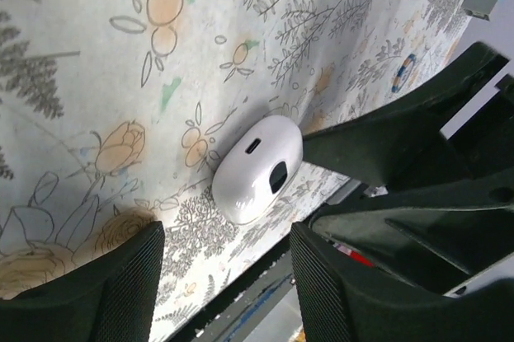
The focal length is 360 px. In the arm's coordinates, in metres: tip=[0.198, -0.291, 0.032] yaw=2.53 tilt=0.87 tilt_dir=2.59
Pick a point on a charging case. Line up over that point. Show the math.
Charging case: at (259, 165)
Going straight down, the gripper lands at: (190, 198)
Offset right in the picture ~ 0.025 m
Offset up in the picture ~ 0.014 m
Picture right, in the arm's axes = (cos(yaw), sin(yaw)) = (cos(2.53), sin(2.53)) = (-0.819, 0.574)
Picture up, in the arm's axes = (-sin(yaw), cos(yaw)) = (-0.574, -0.819)
Move = offset right * picture right + offset up * picture up = 0.025 * (-0.819, 0.574) + 0.014 * (-0.574, -0.819) = (-0.029, 0.003) m
New position = tip + move = (0.198, -0.291) + (-0.029, 0.003) = (0.169, -0.288) m
Distance to move = sqrt((-0.029)**2 + 0.003**2) = 0.029 m
Lined up before moving (within 0.02 m)? 0.029 >= 0.02, so no
